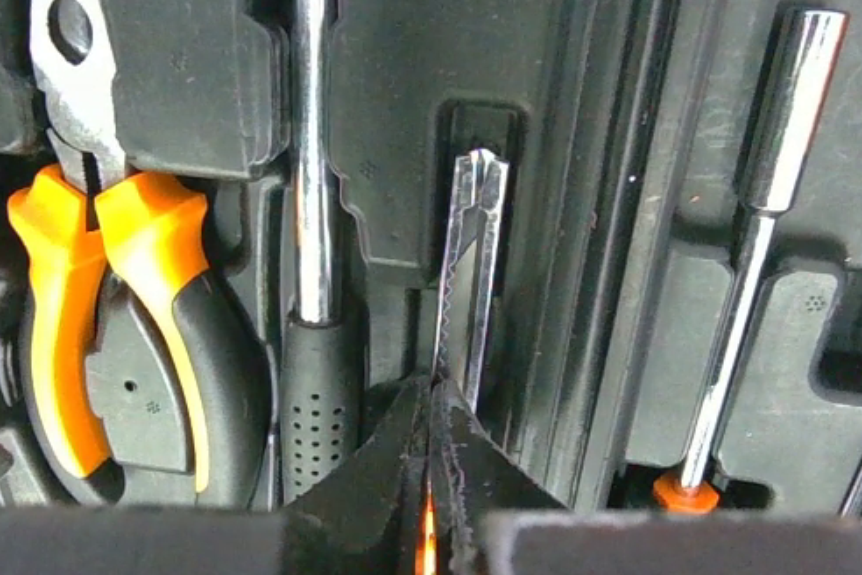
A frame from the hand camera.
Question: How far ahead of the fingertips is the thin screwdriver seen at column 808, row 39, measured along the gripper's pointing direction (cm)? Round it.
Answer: 2

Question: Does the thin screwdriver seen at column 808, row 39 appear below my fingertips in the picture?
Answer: no

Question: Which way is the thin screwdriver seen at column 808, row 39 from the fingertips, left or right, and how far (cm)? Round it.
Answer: right 6

